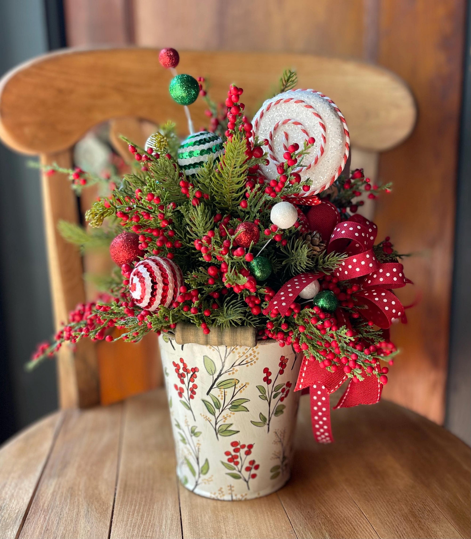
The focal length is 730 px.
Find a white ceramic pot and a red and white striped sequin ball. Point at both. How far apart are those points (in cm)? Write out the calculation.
White ceramic pot: at (232, 415), depth ≈ 71.9 cm
Red and white striped sequin ball: at (155, 283), depth ≈ 66.1 cm
Difference in the image plane ≈ 14.9 cm
Depth difference = 71.9 − 66.1 = 5.8 cm
Distance = √(difference in the image plane² + depth difference²) = √(14.9² + 5.8²) = 16.0 cm
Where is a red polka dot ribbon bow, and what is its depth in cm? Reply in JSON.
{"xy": [367, 296], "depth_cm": 70.8}
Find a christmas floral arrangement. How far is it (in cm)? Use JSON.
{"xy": [250, 243], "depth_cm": 65.1}
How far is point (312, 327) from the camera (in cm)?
67.0
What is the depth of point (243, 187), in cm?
69.4
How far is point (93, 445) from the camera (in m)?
0.87
